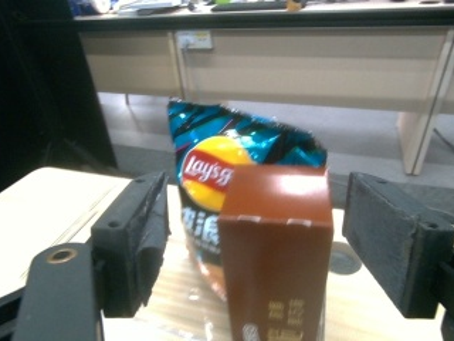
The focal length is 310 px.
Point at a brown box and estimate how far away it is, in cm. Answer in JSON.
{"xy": [275, 219], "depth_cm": 13.6}
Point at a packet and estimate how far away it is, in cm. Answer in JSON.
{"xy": [223, 138], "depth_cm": 22.9}
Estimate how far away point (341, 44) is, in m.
1.279
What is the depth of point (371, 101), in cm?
137.1
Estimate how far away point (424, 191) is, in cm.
139.6
